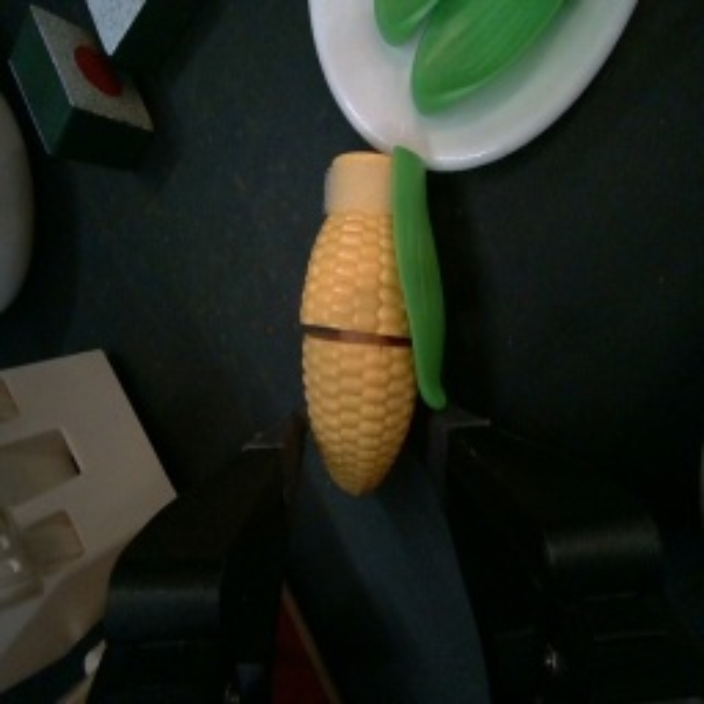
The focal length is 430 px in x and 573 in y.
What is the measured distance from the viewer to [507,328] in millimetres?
143

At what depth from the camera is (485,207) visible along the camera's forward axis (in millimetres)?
141

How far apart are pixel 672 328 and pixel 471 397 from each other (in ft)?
0.197

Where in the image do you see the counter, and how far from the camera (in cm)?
(581, 331), 13.4 cm

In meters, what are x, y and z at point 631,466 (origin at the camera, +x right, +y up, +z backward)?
(0.085, -0.026, -0.131)

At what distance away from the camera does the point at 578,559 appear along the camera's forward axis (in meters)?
0.071

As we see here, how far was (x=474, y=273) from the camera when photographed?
14.5 cm

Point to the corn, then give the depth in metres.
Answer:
(361, 345), 0.129 metres

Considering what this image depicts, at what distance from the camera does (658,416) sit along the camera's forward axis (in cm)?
12.7

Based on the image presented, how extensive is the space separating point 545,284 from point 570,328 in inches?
0.51

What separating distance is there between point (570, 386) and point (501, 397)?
0.021m

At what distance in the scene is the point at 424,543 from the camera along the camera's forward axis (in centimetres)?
16.4

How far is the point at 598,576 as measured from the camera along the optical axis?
71 mm

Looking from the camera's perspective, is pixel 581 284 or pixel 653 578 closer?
pixel 653 578

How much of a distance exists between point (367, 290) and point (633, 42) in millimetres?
91

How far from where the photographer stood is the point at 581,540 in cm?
7.2

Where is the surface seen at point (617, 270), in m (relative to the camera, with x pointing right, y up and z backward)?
(0.079, 0.019, -0.128)

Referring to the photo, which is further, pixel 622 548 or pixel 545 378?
pixel 545 378
